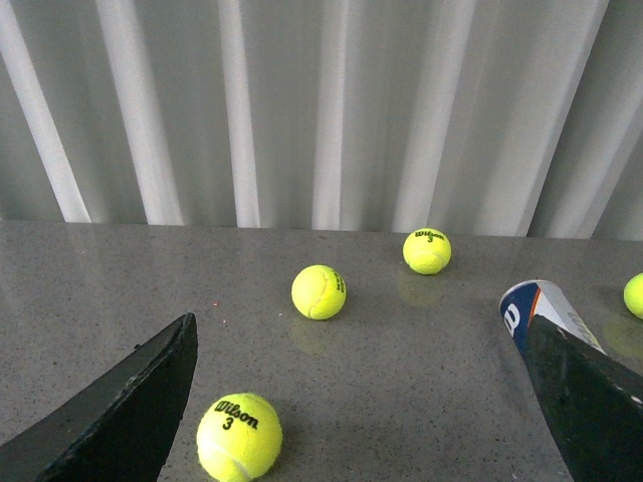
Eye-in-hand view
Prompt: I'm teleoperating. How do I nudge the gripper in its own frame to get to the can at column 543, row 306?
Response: You'd move 19.9 centimetres to the right, 16.6 centimetres down and 21.7 centimetres forward.

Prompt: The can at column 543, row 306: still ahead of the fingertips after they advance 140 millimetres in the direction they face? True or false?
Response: true

